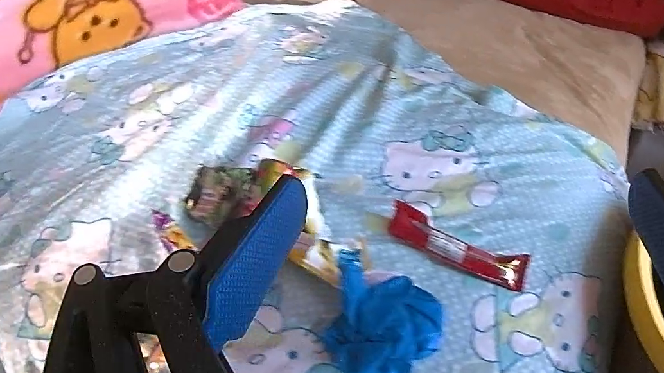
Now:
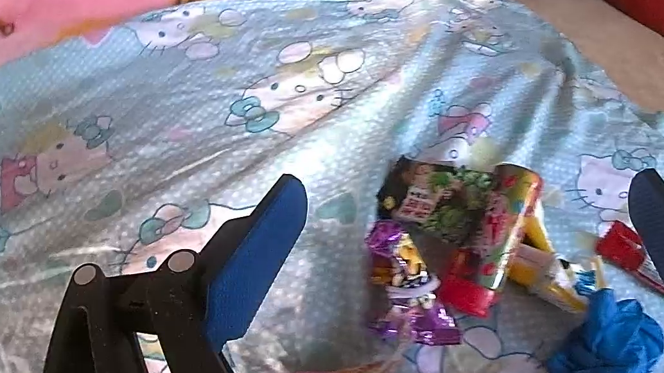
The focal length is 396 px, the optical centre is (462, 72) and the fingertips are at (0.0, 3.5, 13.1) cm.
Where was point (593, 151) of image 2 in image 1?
[401, 137]
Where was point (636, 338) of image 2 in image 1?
[399, 313]
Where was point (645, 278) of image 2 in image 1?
[436, 255]
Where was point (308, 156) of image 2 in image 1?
[137, 176]
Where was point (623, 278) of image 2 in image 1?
[418, 257]
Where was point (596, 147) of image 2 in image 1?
[406, 133]
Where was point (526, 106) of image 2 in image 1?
[336, 105]
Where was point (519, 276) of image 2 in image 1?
[297, 259]
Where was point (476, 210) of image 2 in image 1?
[239, 201]
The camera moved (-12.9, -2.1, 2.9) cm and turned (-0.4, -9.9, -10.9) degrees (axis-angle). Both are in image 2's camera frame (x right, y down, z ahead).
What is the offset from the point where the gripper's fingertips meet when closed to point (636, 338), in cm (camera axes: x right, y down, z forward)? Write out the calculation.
In image 1: (399, 313)
Lens distortion: too large to triangulate
Estimated depth ~ 17.5 cm
Right of the camera ~ 10.1 cm
Down from the camera ~ 15.4 cm
From the fingertips = (right, down, depth) - fingertips = (10.1, 15.4, 17.5) - (0.0, 3.5, 13.1) = (10.1, 11.9, 4.4) cm
Is that point where the fingertips would close? no
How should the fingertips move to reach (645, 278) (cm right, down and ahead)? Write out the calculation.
In image 1: (436, 255)
Lens distortion: too large to triangulate
Estimated depth ~ 23.5 cm
Right of the camera ~ 13.2 cm
Down from the camera ~ 14.9 cm
From the fingertips = (right, down, depth) - fingertips = (13.2, 14.9, 23.5) - (0.0, 3.5, 13.1) = (13.2, 11.4, 10.4) cm
Is that point where the fingertips would close? no
